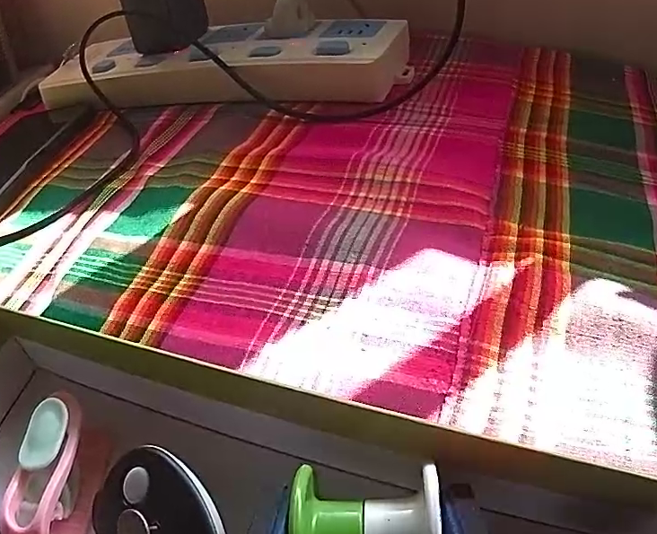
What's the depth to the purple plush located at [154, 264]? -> no purple plush visible
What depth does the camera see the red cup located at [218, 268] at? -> no red cup in view
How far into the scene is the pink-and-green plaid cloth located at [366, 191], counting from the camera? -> 23.4 centimetres
